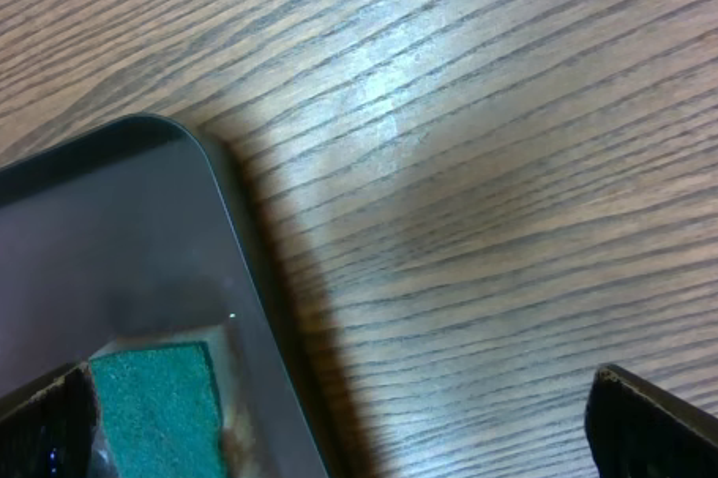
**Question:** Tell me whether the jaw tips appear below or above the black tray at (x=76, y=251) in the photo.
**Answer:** Below.

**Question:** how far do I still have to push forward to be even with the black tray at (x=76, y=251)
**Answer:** 12.9 centimeters.

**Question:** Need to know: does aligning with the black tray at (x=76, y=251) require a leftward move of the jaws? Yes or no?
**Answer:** Yes.

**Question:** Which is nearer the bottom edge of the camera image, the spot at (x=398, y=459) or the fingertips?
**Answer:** The spot at (x=398, y=459).

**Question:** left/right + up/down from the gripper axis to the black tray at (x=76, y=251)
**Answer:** Left 12.0 centimeters and down 4.5 centimeters.

